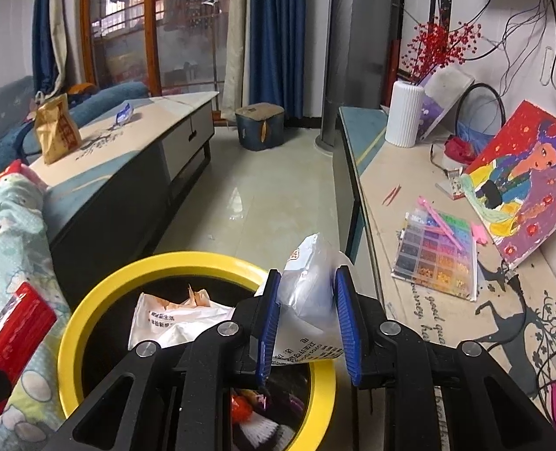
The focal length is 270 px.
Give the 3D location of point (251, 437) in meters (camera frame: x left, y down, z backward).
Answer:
(0.048, 0.315, -0.309)

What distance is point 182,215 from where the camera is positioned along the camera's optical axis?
121.0 centimetres

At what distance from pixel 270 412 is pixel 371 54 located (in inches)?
65.77

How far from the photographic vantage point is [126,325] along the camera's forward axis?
10.60 inches

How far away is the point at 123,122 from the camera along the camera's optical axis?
3.445ft

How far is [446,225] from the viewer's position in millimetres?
413

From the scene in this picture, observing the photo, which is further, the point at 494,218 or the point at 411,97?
the point at 411,97

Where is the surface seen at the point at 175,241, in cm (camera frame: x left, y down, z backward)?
(43.5, 6.7, -108.3)

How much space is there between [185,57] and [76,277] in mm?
2130

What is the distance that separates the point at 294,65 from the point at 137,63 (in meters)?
1.55

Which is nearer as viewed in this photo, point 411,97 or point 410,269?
point 410,269

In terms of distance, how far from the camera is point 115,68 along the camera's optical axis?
1.99 meters

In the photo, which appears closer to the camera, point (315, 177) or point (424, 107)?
point (424, 107)

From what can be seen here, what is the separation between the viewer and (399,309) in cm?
33.2

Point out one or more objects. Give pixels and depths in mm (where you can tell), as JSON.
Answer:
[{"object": "bead box", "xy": [436, 255], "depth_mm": 369}, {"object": "red tube", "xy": [16, 329]}, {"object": "painting", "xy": [537, 181]}, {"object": "brown paper bag", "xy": [57, 128]}, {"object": "low table", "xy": [130, 132], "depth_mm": 947}, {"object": "crumpled white plastic wrapper", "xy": [311, 286], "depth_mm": 102}]

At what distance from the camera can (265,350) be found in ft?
0.25

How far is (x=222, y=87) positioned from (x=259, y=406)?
2.30 metres

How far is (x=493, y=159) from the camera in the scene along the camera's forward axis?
0.46 metres
